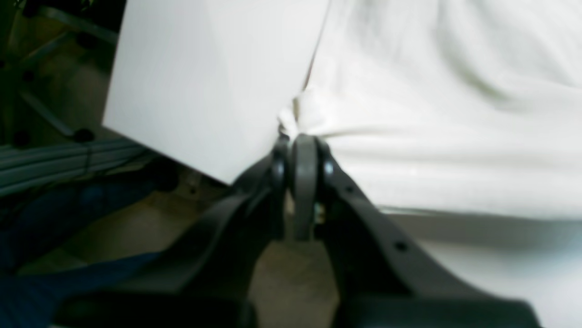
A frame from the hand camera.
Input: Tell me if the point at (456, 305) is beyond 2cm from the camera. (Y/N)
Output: Y
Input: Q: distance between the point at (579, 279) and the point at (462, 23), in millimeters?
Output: I'd say 216mm.
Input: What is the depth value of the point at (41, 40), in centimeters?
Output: That's 113.0cm.
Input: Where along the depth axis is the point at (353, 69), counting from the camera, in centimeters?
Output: I'd estimate 19.7cm.
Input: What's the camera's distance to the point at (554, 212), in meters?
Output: Maybe 0.176m.
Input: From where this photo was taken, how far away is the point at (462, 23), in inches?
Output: Estimated at 6.9in.
